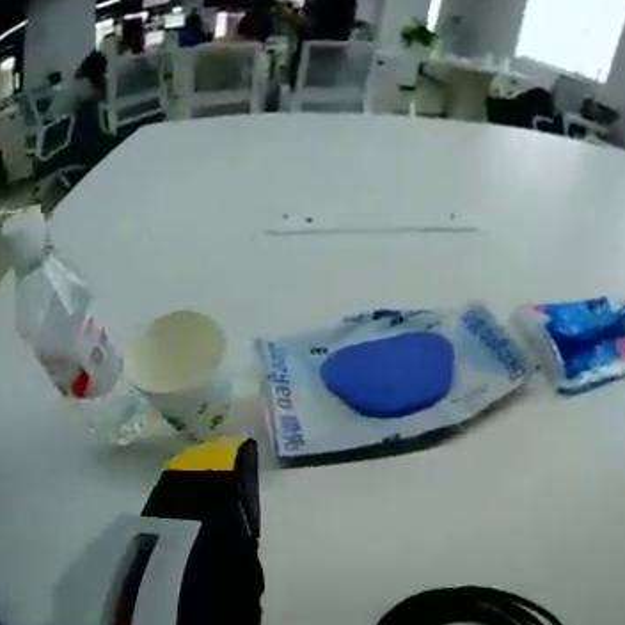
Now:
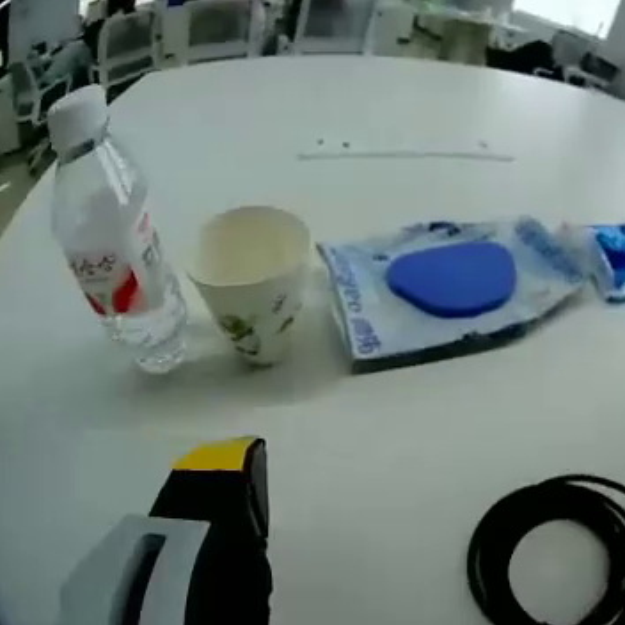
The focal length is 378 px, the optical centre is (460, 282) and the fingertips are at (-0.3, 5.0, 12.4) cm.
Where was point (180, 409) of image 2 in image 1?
[135, 480]
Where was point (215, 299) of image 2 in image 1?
[148, 398]
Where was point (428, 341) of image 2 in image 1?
[352, 442]
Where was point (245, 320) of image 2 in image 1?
[178, 417]
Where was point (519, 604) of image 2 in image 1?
out of view
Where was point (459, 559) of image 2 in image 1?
out of view
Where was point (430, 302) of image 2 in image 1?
[360, 401]
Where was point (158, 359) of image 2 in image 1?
[119, 431]
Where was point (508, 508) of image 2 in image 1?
[409, 610]
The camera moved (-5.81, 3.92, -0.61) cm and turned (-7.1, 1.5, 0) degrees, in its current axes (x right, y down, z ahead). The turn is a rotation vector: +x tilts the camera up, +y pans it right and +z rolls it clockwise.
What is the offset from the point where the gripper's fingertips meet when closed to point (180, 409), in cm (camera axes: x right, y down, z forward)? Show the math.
In image 1: (135, 480)
Lens distortion: too large to triangulate
Depth ≈ 17.3 cm
Right of the camera ≈ -17.1 cm
Down from the camera ≈ 7.7 cm
From the fingertips = (right, down, depth) − fingertips = (-17.1, 7.7, 17.3) − (-0.3, 5.0, 12.4) = (-16.8, 2.7, 4.9) cm
Would closing now pinch that exact spot? no
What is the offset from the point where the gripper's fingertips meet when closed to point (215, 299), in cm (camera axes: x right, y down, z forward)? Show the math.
In image 1: (148, 398)
Lens distortion: too large to triangulate
Depth ≈ 15.9 cm
Right of the camera ≈ -12.2 cm
Down from the camera ≈ 0.8 cm
From the fingertips = (right, down, depth) − fingertips = (-12.2, 0.8, 15.9) − (-0.3, 5.0, 12.4) = (-11.9, -4.2, 3.5) cm
Would closing now pinch that exact spot? no
